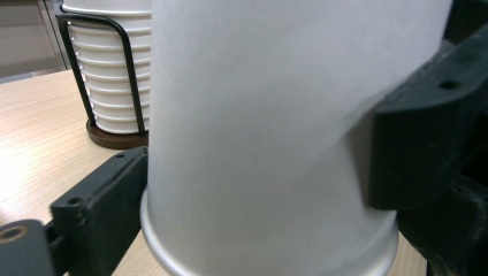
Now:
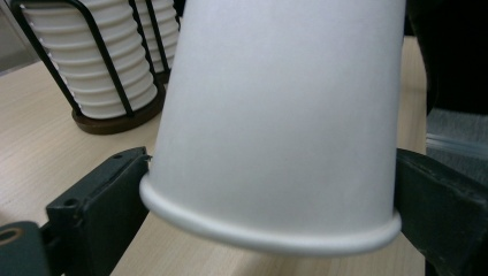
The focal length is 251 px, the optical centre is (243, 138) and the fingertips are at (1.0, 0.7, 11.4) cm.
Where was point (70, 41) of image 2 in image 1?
[103, 59]
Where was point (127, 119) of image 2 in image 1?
[138, 137]
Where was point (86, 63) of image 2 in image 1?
[113, 80]
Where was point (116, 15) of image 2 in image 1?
[151, 42]
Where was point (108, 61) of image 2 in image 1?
[133, 81]
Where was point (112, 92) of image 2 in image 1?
[130, 110]
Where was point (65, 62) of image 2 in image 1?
[92, 76]
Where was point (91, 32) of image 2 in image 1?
[124, 54]
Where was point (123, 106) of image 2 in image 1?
[137, 124]
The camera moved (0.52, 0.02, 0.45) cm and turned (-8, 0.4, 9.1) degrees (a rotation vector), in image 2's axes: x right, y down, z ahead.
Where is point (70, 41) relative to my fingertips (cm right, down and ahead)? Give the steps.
Match in image 1: (103, 59)
Lens distortion: small
Without the rotation = (103, 59) rotated by (8, -0.4, -9.1) degrees = (79, 43)
Shift in x = 79 - 70 = 9 px, too small to triangulate
Depth ≈ 21.4 cm
Right of the camera ≈ -15.0 cm
Down from the camera ≈ -8.3 cm
From the fingertips = (right, down, depth) - fingertips = (-15.0, -8.3, 21.4) - (1.0, 0.7, 11.4) = (-16.0, -9.0, 10.0) cm
Between the fingers? no
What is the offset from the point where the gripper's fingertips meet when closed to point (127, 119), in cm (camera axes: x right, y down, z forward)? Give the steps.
Match in image 1: (138, 137)
Lens distortion: small
Without the rotation = (138, 137) rotated by (8, -0.4, -9.1) degrees = (134, 119)
Shift in x = 134 - 127 = 7 px, too small to triangulate
Depth ≈ 26.5 cm
Right of the camera ≈ -12.4 cm
Down from the camera ≈ -2.1 cm
From the fingertips = (right, down, depth) - fingertips = (-12.4, -2.1, 26.5) - (1.0, 0.7, 11.4) = (-13.4, -2.8, 15.1) cm
Between the fingers? no
